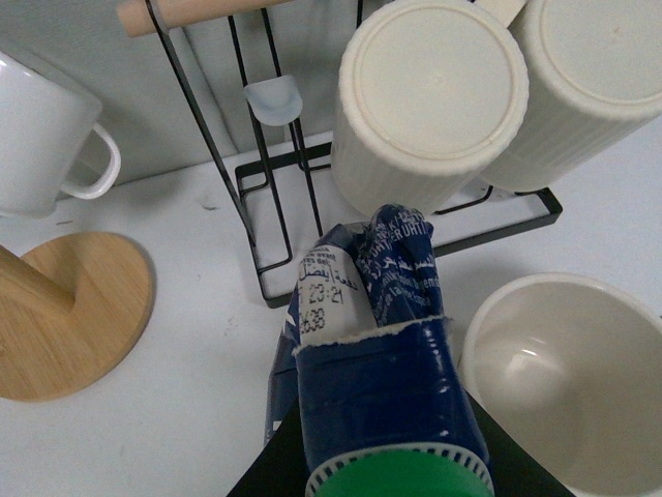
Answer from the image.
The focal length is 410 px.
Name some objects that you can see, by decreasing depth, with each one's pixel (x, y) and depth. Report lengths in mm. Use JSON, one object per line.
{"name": "wooden mug stand", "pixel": [71, 308], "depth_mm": 283}
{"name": "white cup", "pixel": [570, 367], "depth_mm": 231}
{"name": "white cup", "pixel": [44, 123], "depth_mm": 189}
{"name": "white cup", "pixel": [595, 66], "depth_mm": 164}
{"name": "white cup", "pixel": [430, 93], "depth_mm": 157}

